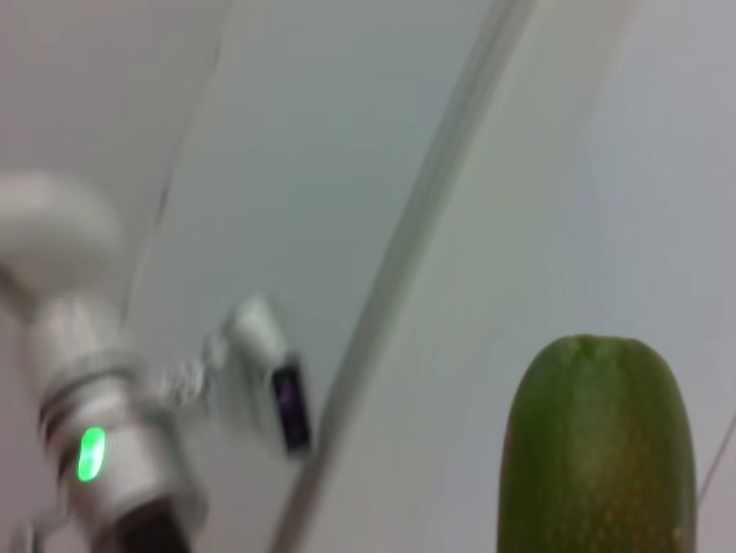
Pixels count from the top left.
The spot at x=436, y=188 is at a depth of 1159 mm.
Between the spot at x=412, y=544 and the spot at x=371, y=63, the one that comes first in depth is the spot at x=412, y=544.
The Euclidean distance from the spot at x=412, y=544 to the spot at x=611, y=318 measures 354 mm.
The estimated depth of the spot at x=735, y=71 from the camera is 635 mm.
The spot at x=611, y=318 is at a depth of 681 mm.
From the spot at x=644, y=280 to the spot at x=436, y=188 it is 532 mm.
